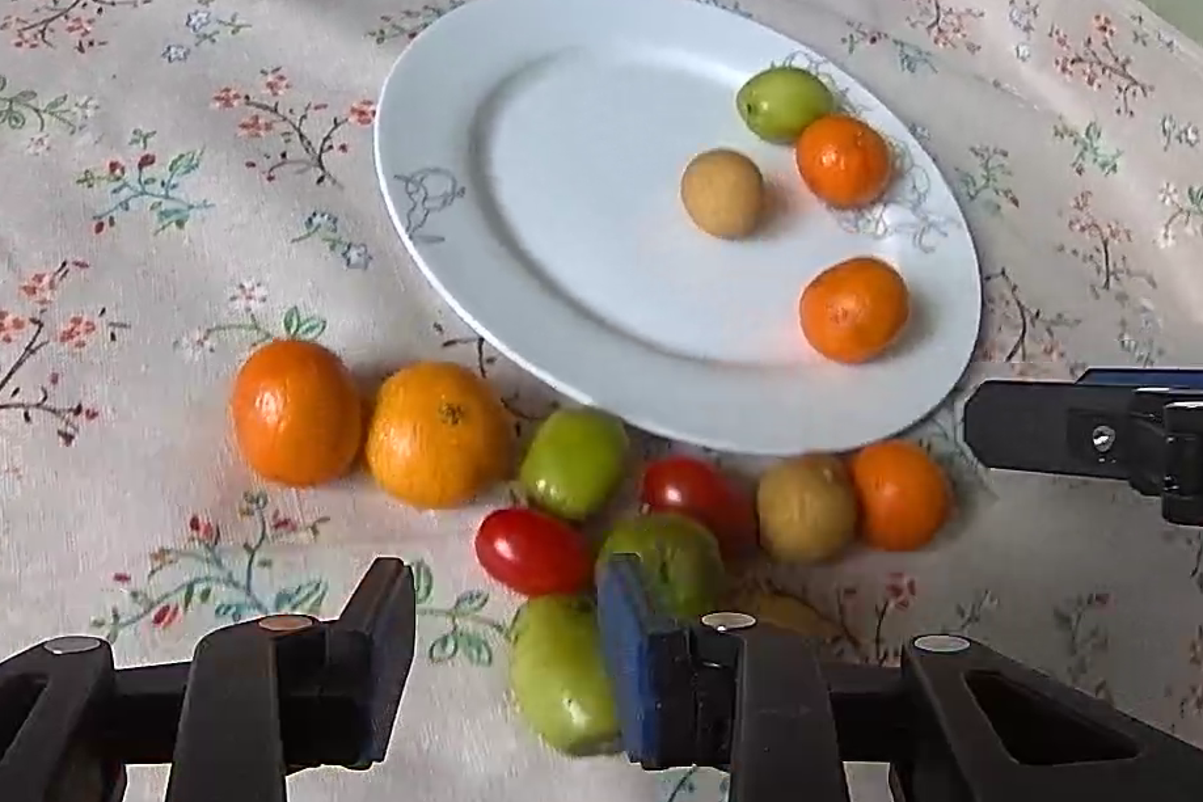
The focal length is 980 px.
**Question:** Tell me how wide the green fruit near (570,472) is. (Unit: centimeters)
**Answer:** 2.2 cm

**Question:** distance from the white plate near (541,123) to the green fruit near (570,472)?
A: 6.4 cm
B: 14.0 cm
**Answer:** B

